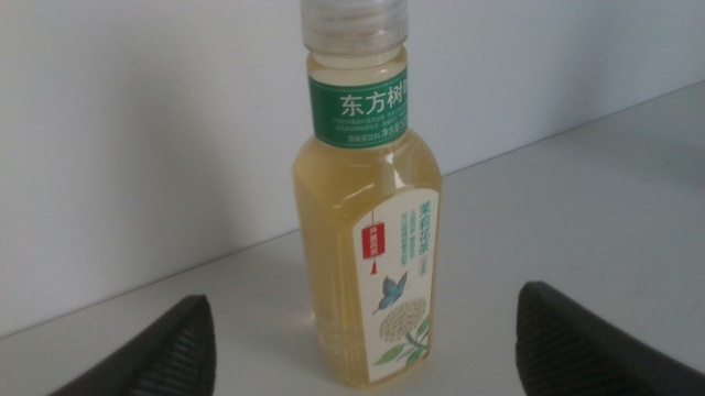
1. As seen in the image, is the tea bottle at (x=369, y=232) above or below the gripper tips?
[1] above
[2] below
[1]
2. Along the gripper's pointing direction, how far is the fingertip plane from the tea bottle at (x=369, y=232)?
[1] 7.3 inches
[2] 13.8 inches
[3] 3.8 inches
[3]
